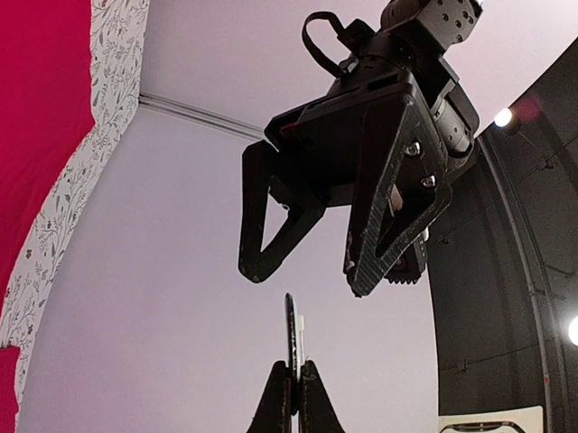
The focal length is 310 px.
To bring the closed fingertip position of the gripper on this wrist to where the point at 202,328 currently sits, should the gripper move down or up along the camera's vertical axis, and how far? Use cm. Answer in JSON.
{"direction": "down", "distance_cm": 17.2}

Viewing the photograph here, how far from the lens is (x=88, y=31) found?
31.6 cm

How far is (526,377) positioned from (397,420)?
1.876 meters

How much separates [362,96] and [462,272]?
2.891 m

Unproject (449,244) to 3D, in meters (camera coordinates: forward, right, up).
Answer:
(2.758, 1.564, -0.292)

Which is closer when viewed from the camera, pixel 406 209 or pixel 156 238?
pixel 406 209

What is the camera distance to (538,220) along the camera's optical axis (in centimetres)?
195.7

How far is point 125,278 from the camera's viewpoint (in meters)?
0.545

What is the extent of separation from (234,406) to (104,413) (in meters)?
0.250

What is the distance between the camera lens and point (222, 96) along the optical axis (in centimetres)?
76.9

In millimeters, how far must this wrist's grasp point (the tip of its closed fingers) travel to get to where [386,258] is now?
60

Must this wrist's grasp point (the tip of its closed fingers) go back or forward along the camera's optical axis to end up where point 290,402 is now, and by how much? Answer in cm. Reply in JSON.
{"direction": "back", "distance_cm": 2.1}

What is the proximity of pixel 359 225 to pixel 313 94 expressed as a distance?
0.710 meters

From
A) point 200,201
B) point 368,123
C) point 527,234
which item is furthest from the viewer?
point 527,234

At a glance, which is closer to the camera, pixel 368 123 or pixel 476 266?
pixel 368 123

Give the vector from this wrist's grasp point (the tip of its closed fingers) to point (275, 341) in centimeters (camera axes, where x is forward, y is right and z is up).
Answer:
(52.1, -3.3, -21.4)

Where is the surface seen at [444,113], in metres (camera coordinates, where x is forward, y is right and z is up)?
(0.210, 0.119, 0.079)

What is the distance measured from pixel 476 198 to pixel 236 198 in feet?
8.850

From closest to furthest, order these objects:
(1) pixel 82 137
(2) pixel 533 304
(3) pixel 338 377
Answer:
(1) pixel 82 137 → (3) pixel 338 377 → (2) pixel 533 304

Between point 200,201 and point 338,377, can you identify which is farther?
point 200,201

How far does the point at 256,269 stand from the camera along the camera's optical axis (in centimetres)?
15.8

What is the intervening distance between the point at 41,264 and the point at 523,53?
1120 millimetres

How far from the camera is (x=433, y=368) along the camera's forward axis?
2.406 feet

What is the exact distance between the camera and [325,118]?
147mm

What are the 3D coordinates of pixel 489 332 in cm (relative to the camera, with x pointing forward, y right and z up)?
(202.4, 162.3, -95.4)

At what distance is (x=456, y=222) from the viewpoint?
108.78 inches

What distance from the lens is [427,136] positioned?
12.4 centimetres
